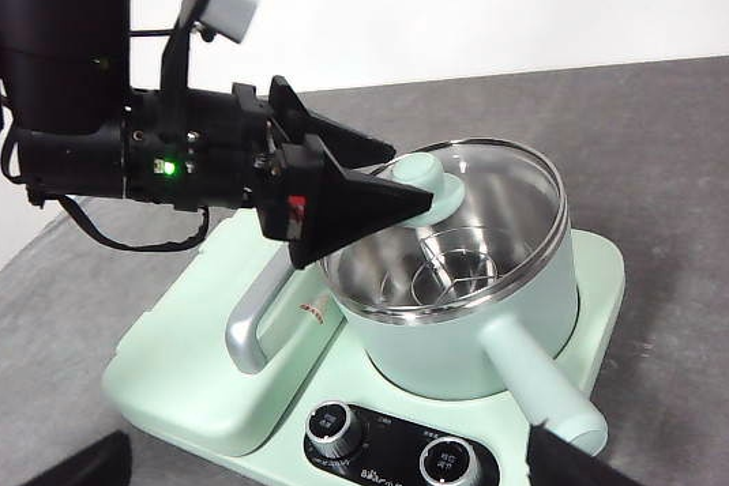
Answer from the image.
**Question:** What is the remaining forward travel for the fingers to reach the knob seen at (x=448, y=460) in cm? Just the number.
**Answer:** 19.2

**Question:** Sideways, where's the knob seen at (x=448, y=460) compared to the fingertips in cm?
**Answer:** right: 6.9

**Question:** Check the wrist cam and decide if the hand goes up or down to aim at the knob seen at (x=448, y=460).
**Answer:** down

